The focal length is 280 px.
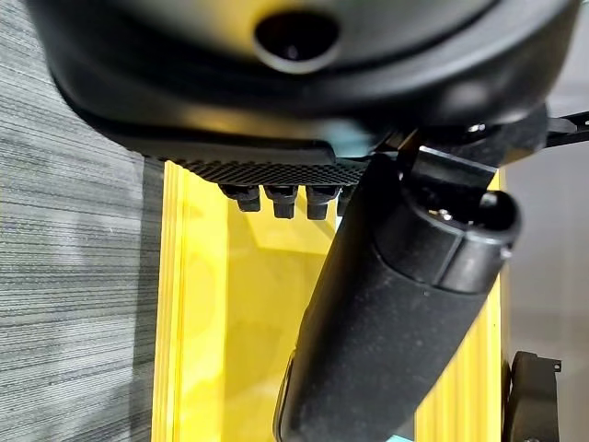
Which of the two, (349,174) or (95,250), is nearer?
(349,174)

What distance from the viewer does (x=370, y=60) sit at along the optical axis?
0.04m

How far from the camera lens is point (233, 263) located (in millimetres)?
455

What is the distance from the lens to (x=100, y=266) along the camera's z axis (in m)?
0.44

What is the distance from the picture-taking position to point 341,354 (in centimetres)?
7.0

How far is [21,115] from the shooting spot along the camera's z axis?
38.2 cm

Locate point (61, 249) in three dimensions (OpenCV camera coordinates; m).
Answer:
(-0.360, 0.026, 0.407)

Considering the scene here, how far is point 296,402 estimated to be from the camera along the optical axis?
81mm

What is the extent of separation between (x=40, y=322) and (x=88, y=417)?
166 millimetres

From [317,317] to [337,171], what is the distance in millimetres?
41

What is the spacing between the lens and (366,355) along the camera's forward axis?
69 mm

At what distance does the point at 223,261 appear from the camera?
1.452 ft

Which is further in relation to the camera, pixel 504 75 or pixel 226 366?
pixel 226 366

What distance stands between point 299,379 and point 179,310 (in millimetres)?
365

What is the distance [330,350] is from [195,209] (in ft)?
1.27

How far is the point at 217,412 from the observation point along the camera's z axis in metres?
0.43

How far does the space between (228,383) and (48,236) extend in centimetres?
34.2

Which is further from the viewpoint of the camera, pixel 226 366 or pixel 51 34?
pixel 226 366

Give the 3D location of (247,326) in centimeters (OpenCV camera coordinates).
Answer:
(-10.2, 15.9, 46.8)

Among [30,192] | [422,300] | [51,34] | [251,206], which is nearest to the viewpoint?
[51,34]

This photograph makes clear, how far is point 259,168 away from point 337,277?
37mm

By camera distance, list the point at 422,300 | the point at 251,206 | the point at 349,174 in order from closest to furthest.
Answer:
the point at 422,300 < the point at 349,174 < the point at 251,206

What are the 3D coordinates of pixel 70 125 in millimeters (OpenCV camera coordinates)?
(-361, -160, 423)
